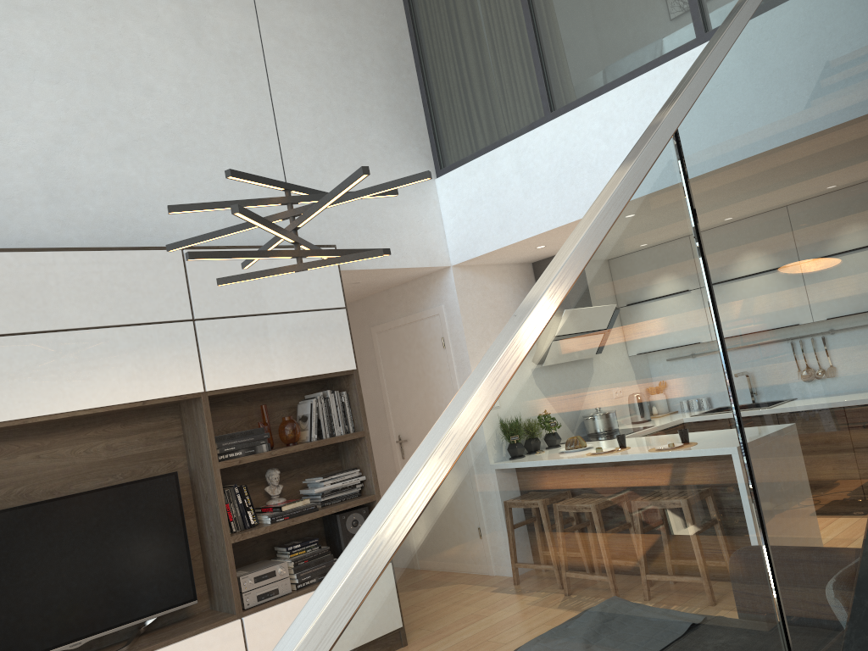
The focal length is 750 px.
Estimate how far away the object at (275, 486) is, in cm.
441.2
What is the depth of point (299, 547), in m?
4.38
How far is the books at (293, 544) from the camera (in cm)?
440.6
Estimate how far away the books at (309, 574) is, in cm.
436.5
